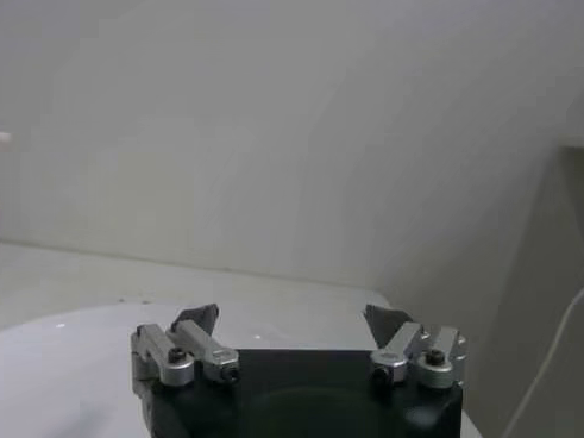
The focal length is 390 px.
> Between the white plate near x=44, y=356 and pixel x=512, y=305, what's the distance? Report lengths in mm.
~673 mm
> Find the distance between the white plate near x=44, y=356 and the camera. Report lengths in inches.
~13 in
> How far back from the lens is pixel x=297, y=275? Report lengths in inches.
~25 in
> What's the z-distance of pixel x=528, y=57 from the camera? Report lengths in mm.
~579 mm
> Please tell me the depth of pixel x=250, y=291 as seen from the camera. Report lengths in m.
~0.57 m
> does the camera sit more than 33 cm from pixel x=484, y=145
Yes
